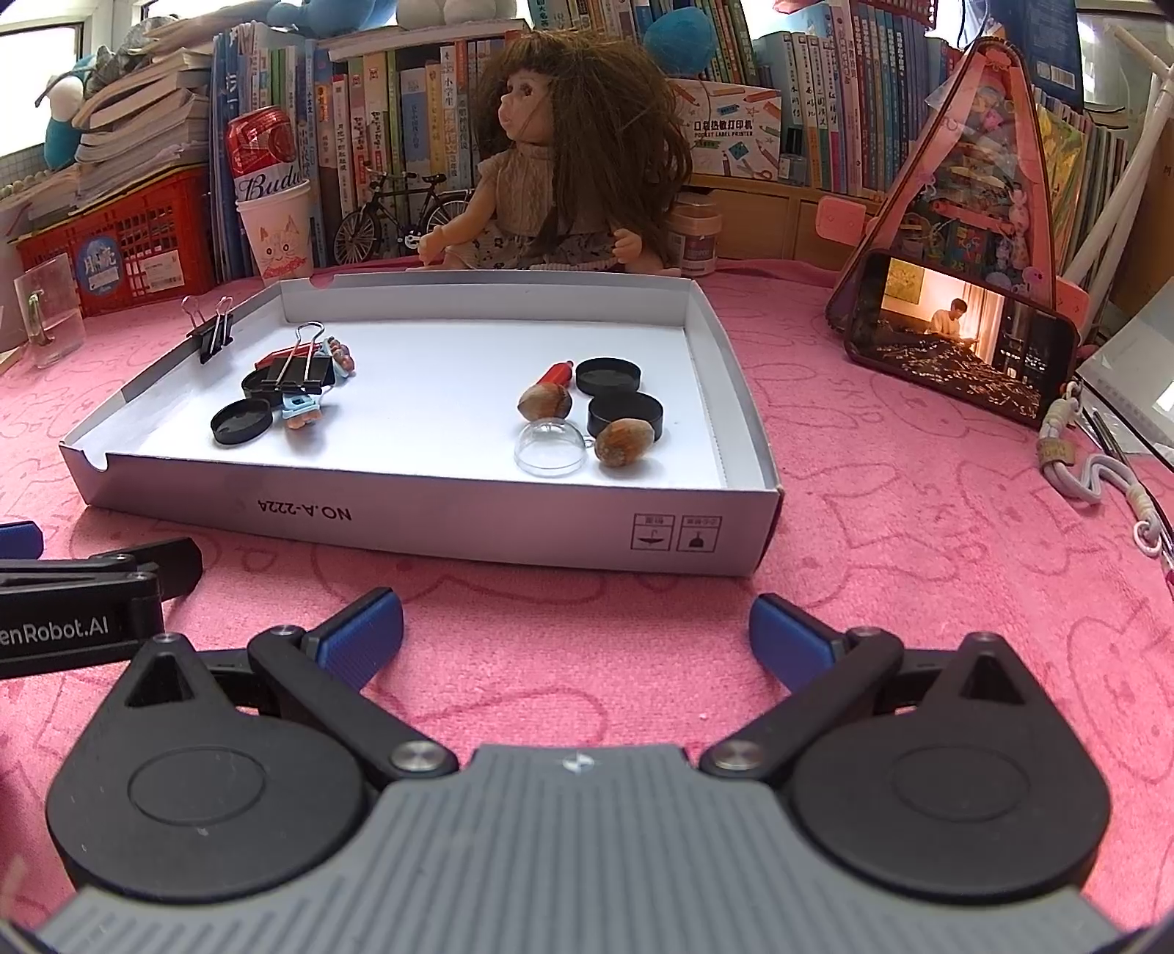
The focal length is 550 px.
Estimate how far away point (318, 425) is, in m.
0.242
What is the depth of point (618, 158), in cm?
36.0
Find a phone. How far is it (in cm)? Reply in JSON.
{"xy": [963, 339], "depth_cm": 28.6}
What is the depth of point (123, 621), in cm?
10.7
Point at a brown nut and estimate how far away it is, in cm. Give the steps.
Location: (625, 439)
Opposite edges: (600, 461), (647, 422)
Apparent span = √((647 − 600)² + (461 − 422)²) = 61 px
Real span ≈ 2.4 cm
Depth = focal length × real span / apparent span = 550 × 2.4 / 61 = 21.6 cm
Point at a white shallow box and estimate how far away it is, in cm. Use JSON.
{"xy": [303, 485], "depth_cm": 16.1}
